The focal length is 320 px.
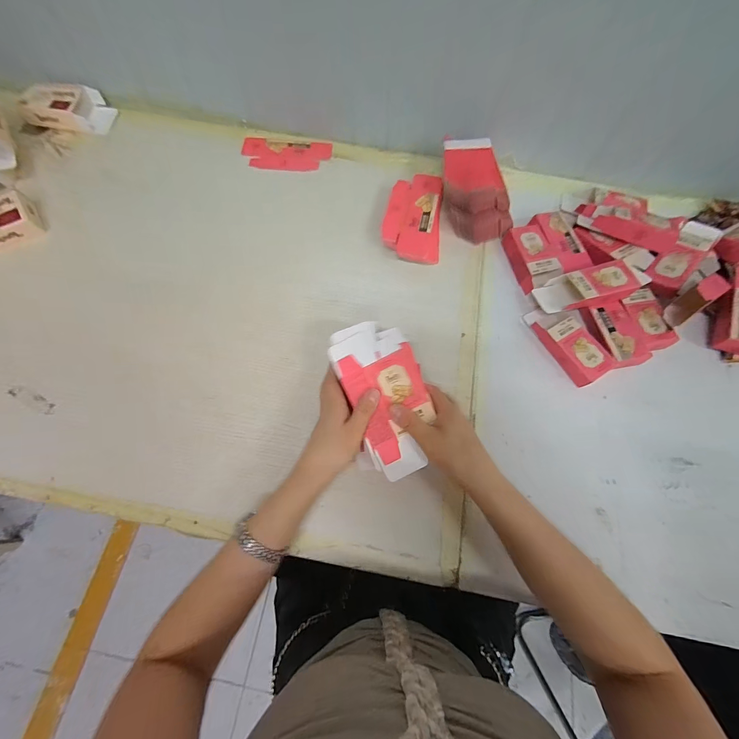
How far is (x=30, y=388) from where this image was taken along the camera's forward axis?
0.43 metres

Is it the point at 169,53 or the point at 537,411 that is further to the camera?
the point at 169,53

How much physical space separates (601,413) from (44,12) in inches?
42.98

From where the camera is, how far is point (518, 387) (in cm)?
45.3

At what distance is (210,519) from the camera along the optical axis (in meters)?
0.39

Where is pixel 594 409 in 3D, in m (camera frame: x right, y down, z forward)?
(0.313, 0.055, 0.448)

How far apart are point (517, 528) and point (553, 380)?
0.801 feet

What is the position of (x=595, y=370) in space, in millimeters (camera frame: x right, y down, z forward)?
(306, 1, 436)

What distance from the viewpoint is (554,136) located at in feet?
1.87

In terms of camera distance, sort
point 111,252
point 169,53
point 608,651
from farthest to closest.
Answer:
point 169,53 → point 111,252 → point 608,651

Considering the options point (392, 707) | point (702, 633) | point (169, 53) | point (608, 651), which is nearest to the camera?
point (392, 707)

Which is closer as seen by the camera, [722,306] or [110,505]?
[110,505]

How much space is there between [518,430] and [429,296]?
0.23 metres

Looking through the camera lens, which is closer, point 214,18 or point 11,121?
point 214,18

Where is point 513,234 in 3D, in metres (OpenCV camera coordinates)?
(0.232, -0.217, 0.517)

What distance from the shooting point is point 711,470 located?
1.378 feet

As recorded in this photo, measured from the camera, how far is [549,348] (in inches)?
18.39

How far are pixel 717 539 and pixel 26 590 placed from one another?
161.2cm

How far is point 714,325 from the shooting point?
0.48 metres

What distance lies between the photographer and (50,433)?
0.42 metres

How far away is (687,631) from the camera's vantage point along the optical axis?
359mm

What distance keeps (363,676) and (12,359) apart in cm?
57.7

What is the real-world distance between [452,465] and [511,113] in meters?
0.61
